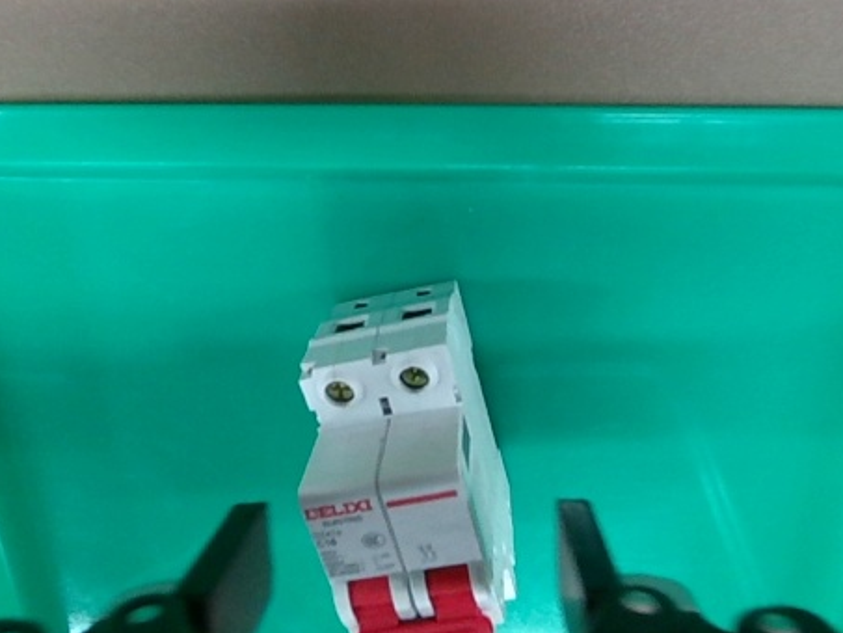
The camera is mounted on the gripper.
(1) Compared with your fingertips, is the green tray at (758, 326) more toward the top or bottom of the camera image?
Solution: top
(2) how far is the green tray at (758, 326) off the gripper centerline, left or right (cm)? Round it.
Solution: right by 10 cm
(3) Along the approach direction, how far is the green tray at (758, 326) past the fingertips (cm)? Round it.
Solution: around 4 cm
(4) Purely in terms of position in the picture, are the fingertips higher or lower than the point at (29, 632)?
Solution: higher
